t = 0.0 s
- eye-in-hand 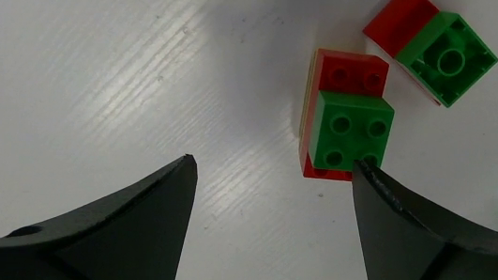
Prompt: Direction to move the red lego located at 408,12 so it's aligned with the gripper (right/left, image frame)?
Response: left

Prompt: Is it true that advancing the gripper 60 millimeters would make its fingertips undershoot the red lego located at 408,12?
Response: yes

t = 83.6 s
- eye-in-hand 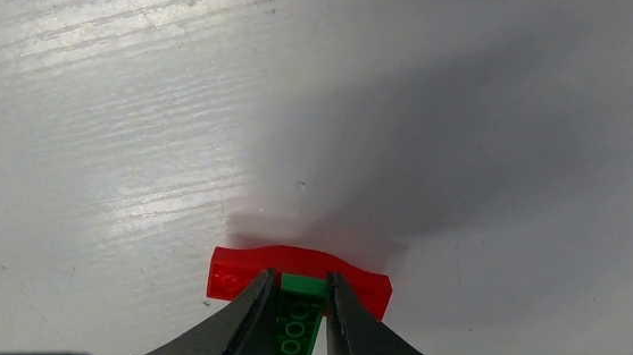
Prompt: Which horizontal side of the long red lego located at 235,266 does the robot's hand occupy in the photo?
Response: right

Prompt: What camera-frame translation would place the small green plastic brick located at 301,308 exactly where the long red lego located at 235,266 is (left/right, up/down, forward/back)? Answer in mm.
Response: left: 24, then up: 6, then forward: 45

